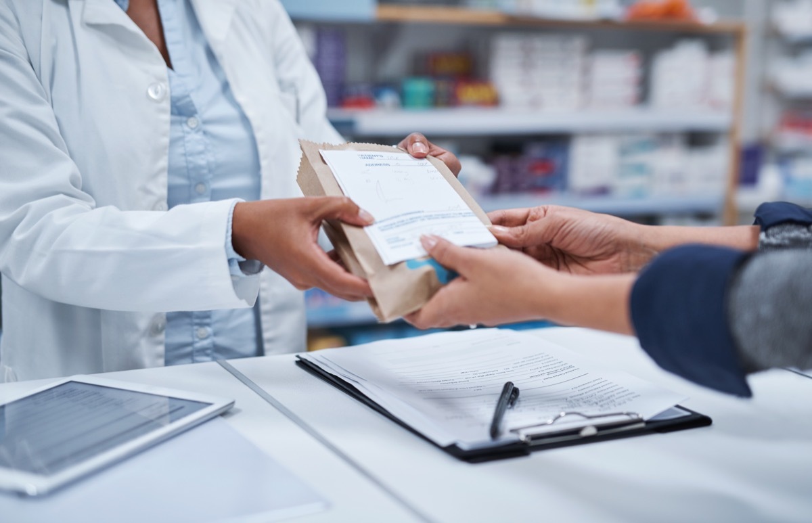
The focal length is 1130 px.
Query: wondering how long the black clipboard at (536, 441) is
Round it.
Result: 35 centimetres
Query: Could you estimate how far the black clipboard at (536, 441) is from the camera? Round it.
Result: 94 centimetres
Query: Can you estimate how long the clipboard clip at (579, 430) is? Round it.
Result: 11 centimetres
